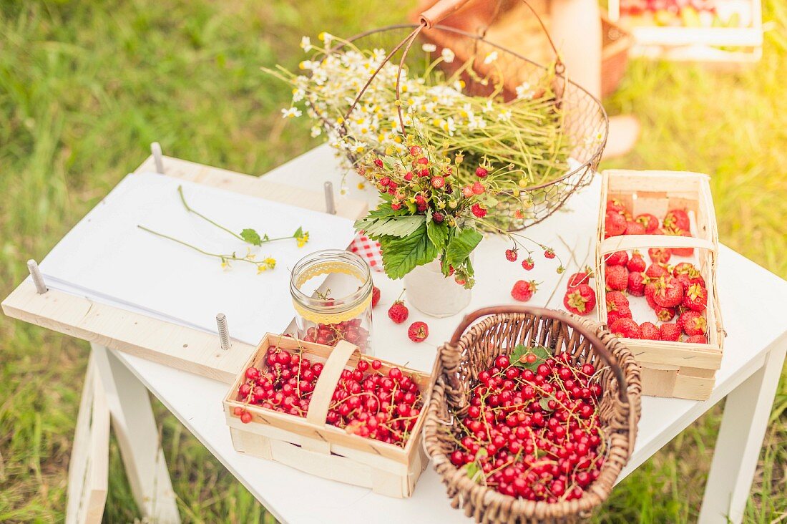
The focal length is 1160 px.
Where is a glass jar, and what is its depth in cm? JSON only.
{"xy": [333, 298], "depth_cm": 123.8}
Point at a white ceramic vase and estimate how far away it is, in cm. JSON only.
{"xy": [434, 291], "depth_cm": 124.4}
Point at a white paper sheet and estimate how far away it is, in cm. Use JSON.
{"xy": [182, 268], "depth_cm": 128.7}
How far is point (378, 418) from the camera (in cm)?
107.0
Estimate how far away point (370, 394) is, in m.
1.090
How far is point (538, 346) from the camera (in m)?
1.142
